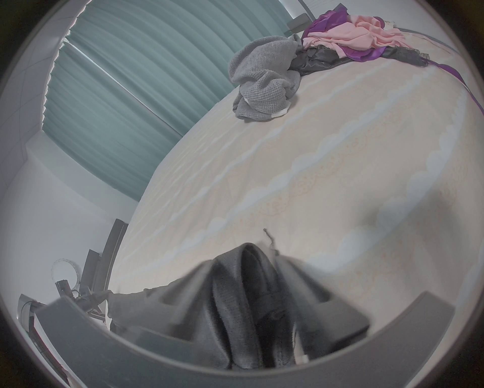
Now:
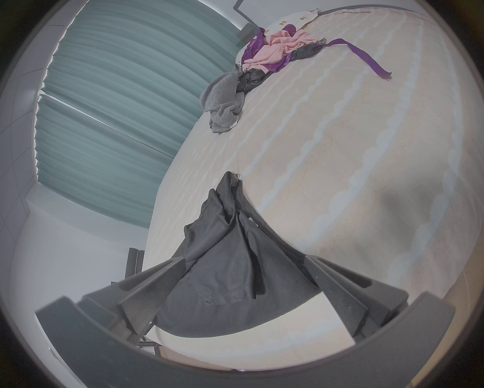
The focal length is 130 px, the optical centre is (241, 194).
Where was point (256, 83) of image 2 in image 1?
[324, 66]
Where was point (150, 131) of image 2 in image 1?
[164, 101]
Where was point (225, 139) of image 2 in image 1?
[259, 136]
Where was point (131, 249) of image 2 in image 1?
[117, 220]
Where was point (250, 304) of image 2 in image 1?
out of view
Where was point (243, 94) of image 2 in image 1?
[299, 75]
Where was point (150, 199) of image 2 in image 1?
[148, 174]
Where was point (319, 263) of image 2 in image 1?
on the gripper
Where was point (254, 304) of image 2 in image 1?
out of view
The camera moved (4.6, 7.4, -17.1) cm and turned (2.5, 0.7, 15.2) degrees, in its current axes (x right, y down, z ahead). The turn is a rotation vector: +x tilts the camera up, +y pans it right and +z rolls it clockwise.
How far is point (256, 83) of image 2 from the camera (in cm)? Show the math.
In image 1: (324, 66)
Lens distortion: too large to triangulate
Depth ≈ 36.3 cm
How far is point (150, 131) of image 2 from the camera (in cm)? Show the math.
In image 1: (164, 101)
Lens distortion: too large to triangulate
Depth ≈ 125.0 cm
